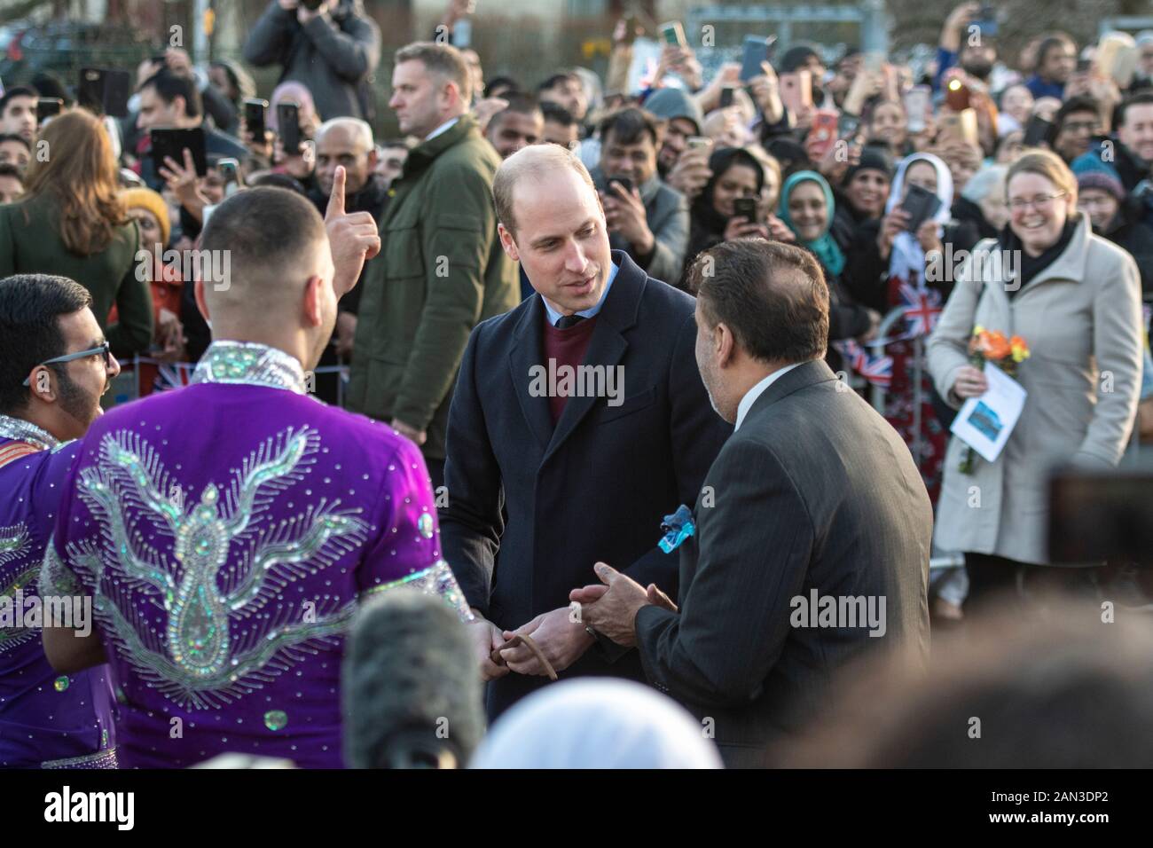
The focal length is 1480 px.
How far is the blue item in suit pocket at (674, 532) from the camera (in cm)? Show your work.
Edge pixels: (657, 544), (693, 514)
True size ≈ 10.2 cm
Apparent size = √((693 - 657)² + (544 - 514)²) = 47 px
Distance from the camera = focal length × true size / apparent size = 1480 × 10.2 / 47 = 321.2 cm
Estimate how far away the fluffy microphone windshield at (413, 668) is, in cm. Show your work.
Edge pixels: (413, 589), (413, 769)
True size ≈ 16.5 cm
Apparent size = 769 - 589 = 180 px
Distance from the camera = focal length × true size / apparent size = 1480 × 16.5 / 180 = 135.7 cm
